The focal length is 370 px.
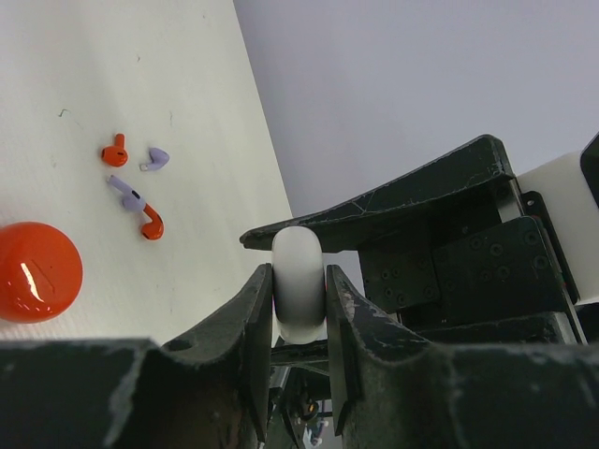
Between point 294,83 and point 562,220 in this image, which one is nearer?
point 562,220

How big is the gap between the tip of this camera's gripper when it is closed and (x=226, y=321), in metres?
0.063

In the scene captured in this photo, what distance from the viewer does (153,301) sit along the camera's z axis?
27.5 centimetres

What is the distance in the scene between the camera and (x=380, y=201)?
17.0 cm

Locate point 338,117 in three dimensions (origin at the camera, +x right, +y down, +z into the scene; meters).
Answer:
(0.067, -0.217, 0.745)

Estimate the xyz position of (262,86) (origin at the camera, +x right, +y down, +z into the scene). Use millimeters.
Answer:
(-88, -284, 753)

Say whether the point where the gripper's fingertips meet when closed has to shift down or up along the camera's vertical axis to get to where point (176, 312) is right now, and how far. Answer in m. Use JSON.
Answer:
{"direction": "down", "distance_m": 0.054}

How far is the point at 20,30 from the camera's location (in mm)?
212

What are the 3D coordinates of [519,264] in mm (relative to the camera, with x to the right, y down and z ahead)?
(88, 17, 148)

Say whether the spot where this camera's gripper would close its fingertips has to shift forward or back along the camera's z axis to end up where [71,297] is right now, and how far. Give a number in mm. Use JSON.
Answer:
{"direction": "forward", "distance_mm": 36}

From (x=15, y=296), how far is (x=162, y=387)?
163 mm

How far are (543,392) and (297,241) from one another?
0.383 ft

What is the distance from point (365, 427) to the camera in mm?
71

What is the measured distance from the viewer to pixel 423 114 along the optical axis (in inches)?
28.24

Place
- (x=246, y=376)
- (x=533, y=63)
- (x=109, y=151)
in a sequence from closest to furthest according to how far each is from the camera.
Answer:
(x=246, y=376), (x=109, y=151), (x=533, y=63)

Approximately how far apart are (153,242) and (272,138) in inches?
20.76

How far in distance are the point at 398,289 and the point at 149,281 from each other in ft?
0.613

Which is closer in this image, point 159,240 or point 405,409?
point 405,409

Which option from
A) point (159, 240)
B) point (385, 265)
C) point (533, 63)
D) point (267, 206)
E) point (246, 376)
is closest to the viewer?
point (246, 376)

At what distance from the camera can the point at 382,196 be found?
0.560 ft

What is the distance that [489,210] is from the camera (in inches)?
6.58

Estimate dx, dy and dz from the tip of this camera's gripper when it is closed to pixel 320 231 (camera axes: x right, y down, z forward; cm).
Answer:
(1.0, -1.5, 2.8)

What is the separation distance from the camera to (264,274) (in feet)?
0.420

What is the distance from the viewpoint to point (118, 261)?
249mm

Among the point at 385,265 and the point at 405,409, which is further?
the point at 385,265

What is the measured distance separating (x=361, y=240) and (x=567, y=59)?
2.315ft

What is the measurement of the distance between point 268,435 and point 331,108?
0.588 meters
